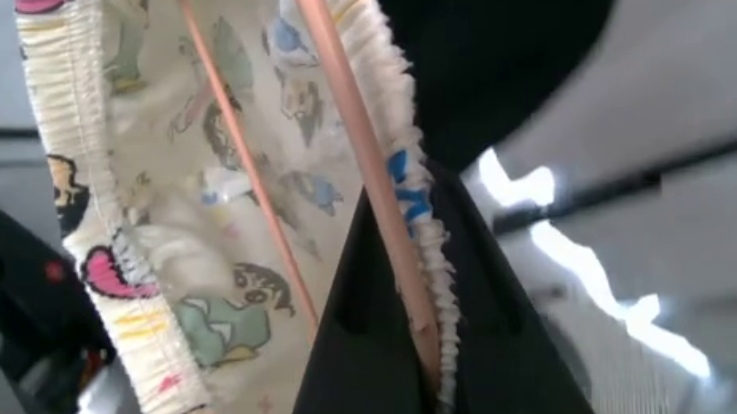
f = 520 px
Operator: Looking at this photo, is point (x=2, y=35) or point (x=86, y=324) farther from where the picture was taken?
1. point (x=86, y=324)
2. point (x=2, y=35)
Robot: 2
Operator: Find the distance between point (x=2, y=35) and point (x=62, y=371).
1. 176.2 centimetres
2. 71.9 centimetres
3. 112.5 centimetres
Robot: 2
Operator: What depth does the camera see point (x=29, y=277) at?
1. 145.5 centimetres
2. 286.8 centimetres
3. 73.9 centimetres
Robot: 3
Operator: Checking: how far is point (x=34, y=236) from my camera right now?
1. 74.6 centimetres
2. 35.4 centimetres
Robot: 1
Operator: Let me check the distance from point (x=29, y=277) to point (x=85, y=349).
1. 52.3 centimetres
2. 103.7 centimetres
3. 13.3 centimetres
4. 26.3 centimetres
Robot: 3
